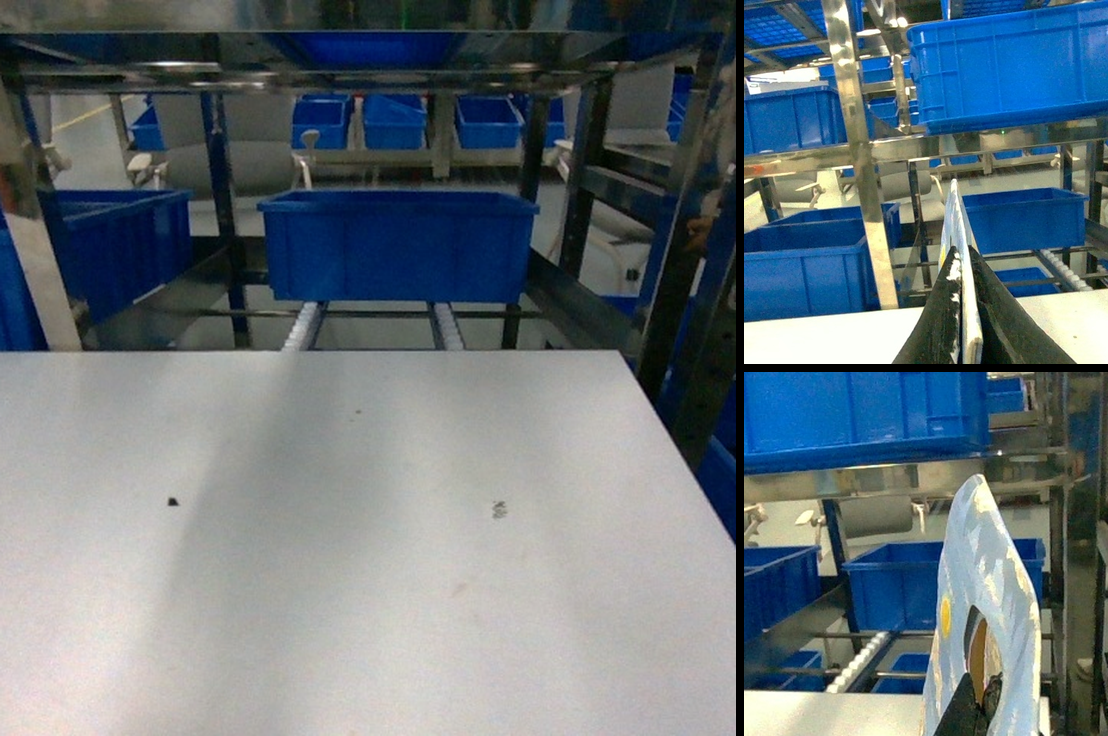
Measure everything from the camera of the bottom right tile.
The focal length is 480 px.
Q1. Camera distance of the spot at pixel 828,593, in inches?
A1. 53 in.

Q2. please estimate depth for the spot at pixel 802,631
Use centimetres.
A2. 121 cm.

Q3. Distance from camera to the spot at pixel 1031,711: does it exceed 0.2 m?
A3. No.

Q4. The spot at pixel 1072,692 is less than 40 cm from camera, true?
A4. No.

